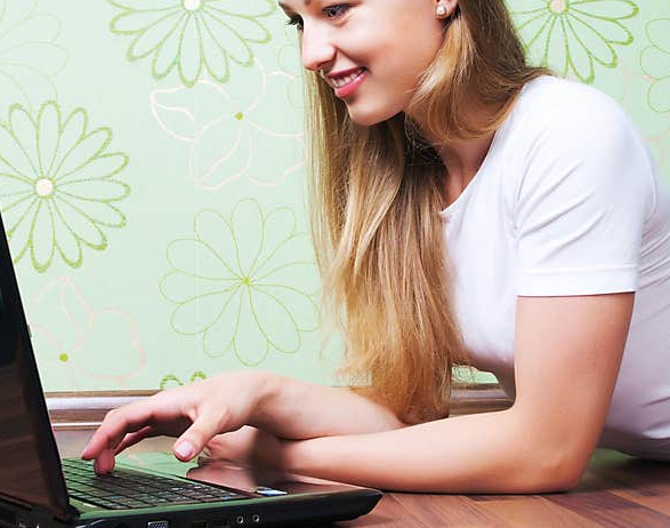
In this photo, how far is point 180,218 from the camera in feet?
6.71

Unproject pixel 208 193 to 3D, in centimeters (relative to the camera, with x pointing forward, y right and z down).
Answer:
(204, -24, -13)

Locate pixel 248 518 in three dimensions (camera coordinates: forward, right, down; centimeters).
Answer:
(97, -8, 22)

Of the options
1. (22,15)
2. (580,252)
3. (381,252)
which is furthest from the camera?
(22,15)

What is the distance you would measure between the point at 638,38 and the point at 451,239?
0.97 metres

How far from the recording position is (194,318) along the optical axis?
206cm

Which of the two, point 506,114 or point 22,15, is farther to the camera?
point 22,15

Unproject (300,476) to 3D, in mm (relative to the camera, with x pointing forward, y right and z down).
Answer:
(1198, -37, 229)

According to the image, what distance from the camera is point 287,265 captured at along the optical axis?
2074 mm

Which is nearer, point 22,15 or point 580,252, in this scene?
point 580,252

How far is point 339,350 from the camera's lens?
208 centimetres

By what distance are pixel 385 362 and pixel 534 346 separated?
0.32 m

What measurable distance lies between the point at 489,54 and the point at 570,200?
0.24m

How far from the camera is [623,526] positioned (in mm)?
1063

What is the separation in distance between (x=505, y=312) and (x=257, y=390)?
1.01 feet

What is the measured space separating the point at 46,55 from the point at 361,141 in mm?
818

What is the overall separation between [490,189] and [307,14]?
0.96 ft

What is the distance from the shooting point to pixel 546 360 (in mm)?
1121

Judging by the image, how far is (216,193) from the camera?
6.71 ft

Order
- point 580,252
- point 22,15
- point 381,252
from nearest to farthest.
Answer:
point 580,252 → point 381,252 → point 22,15

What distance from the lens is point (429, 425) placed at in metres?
1.19

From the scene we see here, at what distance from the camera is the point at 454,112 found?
1.27 metres

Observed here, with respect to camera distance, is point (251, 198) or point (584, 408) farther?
point (251, 198)
